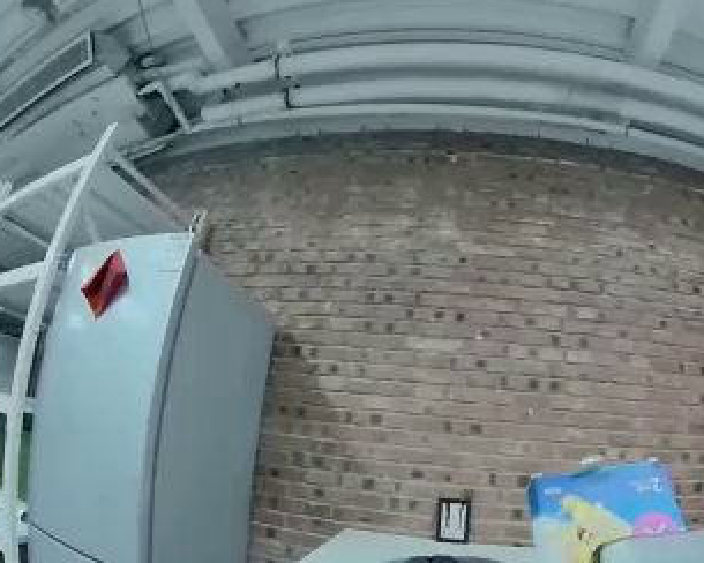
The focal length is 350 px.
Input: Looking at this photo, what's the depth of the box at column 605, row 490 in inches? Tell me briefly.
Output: Roughly 5.5 in.
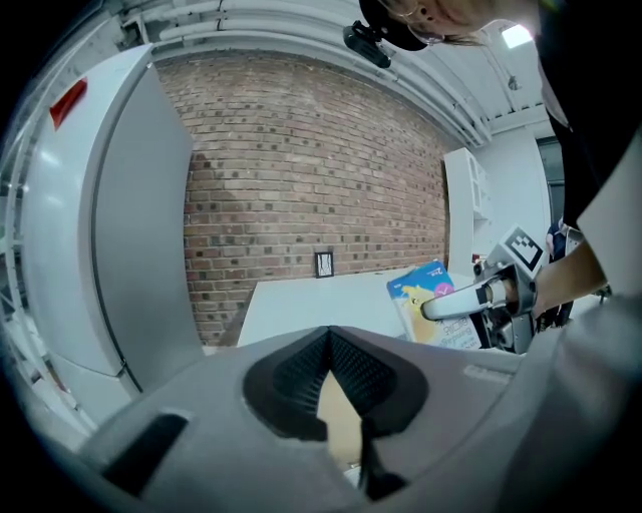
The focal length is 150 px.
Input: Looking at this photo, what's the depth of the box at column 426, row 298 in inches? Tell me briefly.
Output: Roughly 6.7 in.
